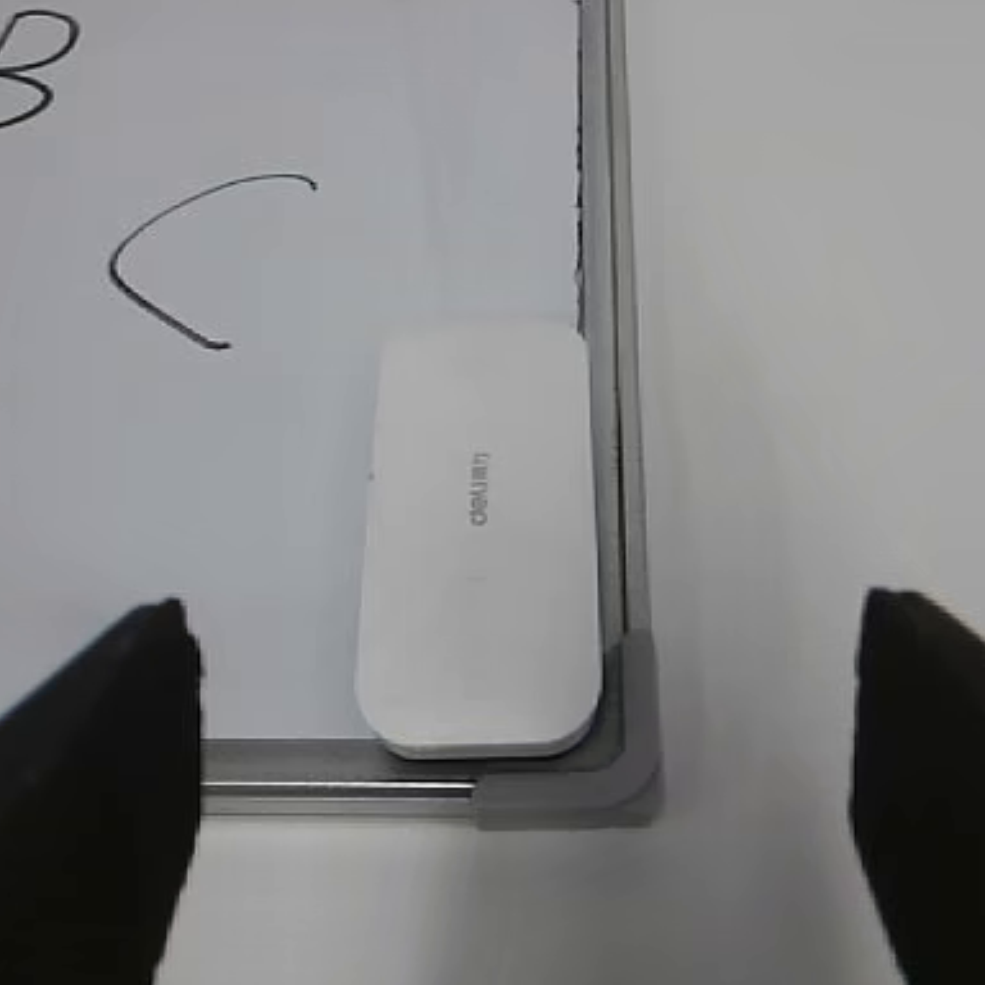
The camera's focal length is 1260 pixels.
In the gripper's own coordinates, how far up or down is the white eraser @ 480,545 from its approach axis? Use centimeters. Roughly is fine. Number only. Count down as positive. 10
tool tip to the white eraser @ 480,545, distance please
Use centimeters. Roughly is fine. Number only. 22
